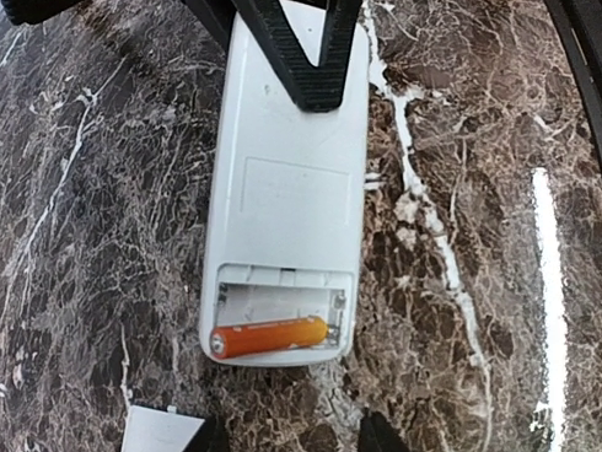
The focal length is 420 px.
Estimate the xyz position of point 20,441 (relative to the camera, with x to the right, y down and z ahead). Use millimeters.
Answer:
(-177, 140, 203)

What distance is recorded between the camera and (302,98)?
0.445ft

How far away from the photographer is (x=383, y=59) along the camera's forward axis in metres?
0.224

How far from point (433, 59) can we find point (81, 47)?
1.044 feet

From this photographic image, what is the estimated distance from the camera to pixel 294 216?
0.451ft

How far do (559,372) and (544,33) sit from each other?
0.182 metres

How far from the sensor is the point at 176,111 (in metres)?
0.258

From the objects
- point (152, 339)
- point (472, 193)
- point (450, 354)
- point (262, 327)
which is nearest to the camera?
point (262, 327)

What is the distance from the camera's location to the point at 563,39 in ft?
0.635

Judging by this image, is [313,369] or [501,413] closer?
[501,413]

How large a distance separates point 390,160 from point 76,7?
406mm

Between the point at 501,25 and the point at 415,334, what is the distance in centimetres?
18.1

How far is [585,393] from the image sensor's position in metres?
0.136

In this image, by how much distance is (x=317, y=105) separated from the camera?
13.7 centimetres

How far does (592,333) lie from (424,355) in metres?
0.074

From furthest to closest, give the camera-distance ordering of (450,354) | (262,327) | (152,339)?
(152,339), (450,354), (262,327)

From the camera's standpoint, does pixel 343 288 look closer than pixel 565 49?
Yes

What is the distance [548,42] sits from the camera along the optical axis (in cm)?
19.6

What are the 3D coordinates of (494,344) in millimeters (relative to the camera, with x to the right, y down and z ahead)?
(79, 49, 156)

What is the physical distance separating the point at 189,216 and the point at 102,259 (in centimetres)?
6.4

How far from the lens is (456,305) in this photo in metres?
0.167

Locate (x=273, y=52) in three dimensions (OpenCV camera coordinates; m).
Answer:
(-0.009, -0.058, 0.132)

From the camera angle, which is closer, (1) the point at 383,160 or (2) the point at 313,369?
(2) the point at 313,369
